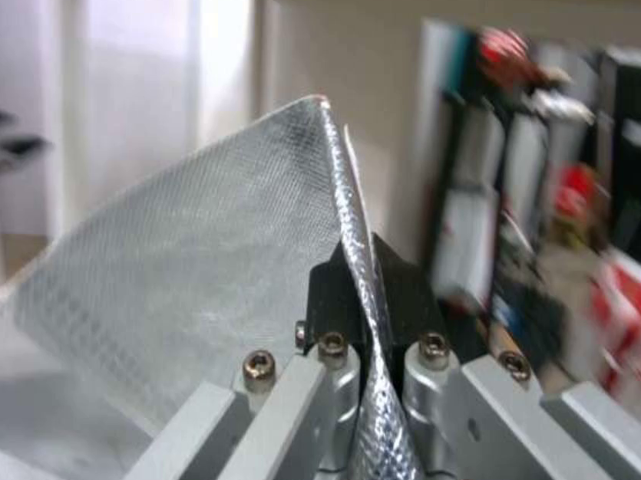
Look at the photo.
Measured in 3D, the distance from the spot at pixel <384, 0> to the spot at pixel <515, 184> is 0.50 m.
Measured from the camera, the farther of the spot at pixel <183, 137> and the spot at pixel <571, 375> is the spot at pixel <183, 137>.
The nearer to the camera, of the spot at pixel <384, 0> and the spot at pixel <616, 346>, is the spot at pixel <384, 0>.
